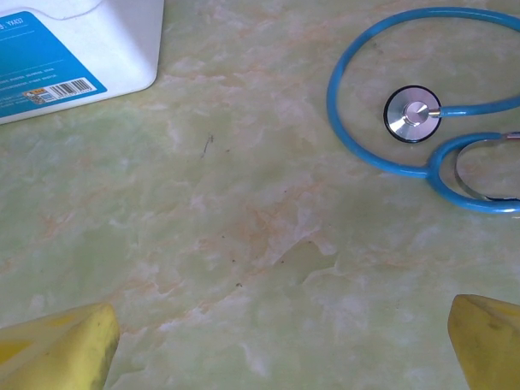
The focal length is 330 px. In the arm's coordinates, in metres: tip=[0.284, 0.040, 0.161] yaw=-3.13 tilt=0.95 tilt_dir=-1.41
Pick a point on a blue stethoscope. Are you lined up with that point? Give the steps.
Blue stethoscope: pixel (428, 117)
Going straight down, the gripper lands at: (328, 344)
Error right in the picture ≈ 0.095 m
Error up in the picture ≈ 0.159 m
Picture right, in the arm's axes = (cos(yaw), sin(yaw)) = (cos(-3.13), sin(-3.13)) = (-1.000, -0.012)
Picture up, in the arm's axes = (-sin(yaw), cos(yaw)) = (0.012, -1.000)
Move = error right × picture right + error up × picture up = 0.095 × (-1.000, -0.012) + 0.159 × (0.012, -1.000) = (-0.093, -0.160) m
Goal = tip + move = (0.284, 0.040) + (-0.093, -0.160) = (0.191, -0.120) m
Distance to move = √((-0.093)² + (-0.160)²) = 0.185 m
Lined up (within 0.02 m)? 0.185 ≥ 0.02, so no
